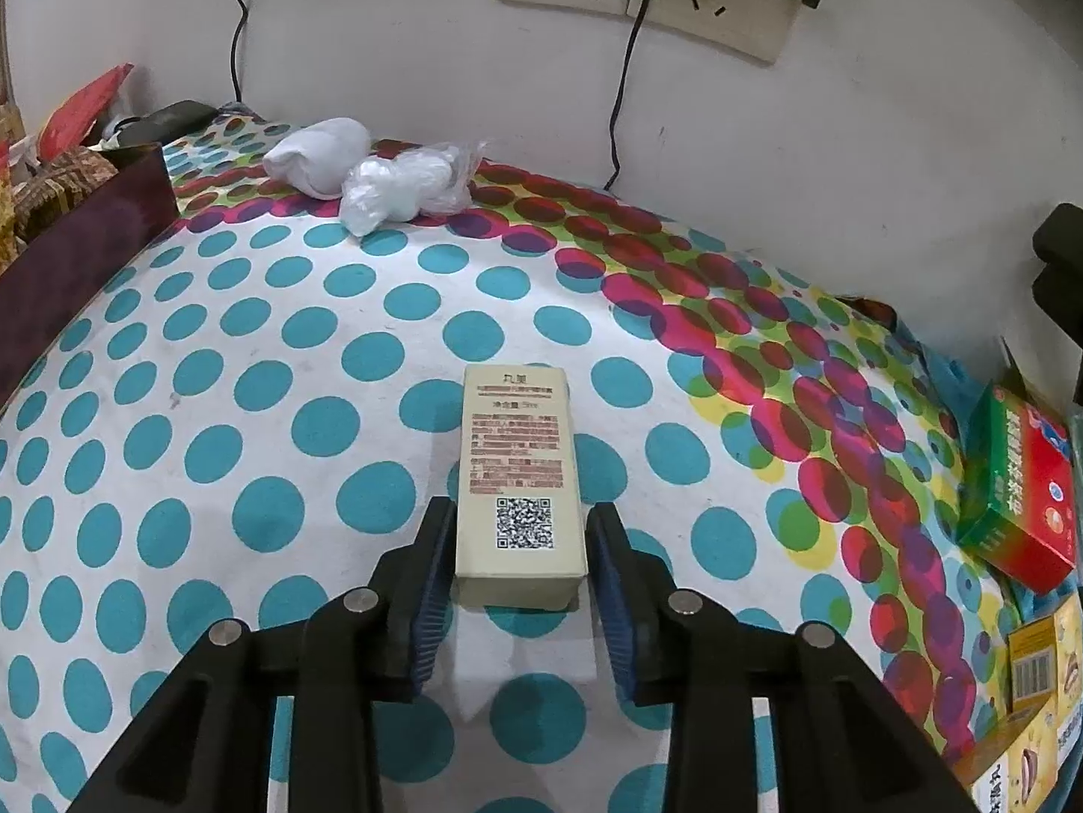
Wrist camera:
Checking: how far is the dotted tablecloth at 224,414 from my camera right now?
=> Roughly 14.2 centimeters.
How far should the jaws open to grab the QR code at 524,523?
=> Probably around 1.3 centimeters.
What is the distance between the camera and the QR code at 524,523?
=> Maybe 10.2 centimeters.
